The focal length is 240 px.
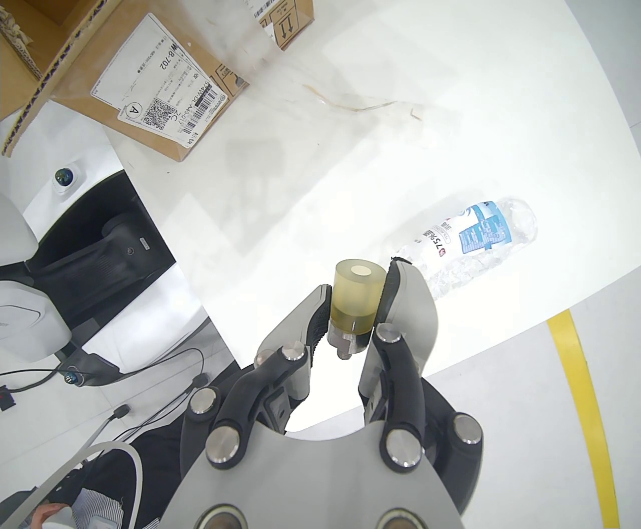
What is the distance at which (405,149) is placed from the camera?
28.8 cm

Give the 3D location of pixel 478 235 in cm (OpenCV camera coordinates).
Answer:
(16.4, -3.2, 24.0)

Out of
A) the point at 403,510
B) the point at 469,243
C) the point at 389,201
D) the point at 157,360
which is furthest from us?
the point at 157,360

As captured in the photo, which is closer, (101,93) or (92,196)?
(101,93)

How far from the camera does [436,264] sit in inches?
10.05

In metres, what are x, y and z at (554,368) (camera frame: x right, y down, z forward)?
(0.911, 0.386, 0.869)

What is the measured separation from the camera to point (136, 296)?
2.004 ft

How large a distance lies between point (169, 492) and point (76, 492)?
0.979ft

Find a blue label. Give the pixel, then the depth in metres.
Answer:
(470, 246), 0.246 metres

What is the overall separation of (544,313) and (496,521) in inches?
53.81

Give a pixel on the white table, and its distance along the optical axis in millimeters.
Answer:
(350,125), 290 millimeters

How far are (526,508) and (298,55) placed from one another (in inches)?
69.47

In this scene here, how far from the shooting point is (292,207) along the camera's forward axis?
31.0 cm

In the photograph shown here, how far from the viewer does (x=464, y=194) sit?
0.288m

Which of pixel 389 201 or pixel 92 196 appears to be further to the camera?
pixel 92 196

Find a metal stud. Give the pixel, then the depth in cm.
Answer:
[352,301], 10.6 cm

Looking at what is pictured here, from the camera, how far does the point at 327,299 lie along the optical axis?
0.113 metres

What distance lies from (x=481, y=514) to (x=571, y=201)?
4.657 feet

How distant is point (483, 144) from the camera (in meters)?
0.278

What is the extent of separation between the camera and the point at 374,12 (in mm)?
268
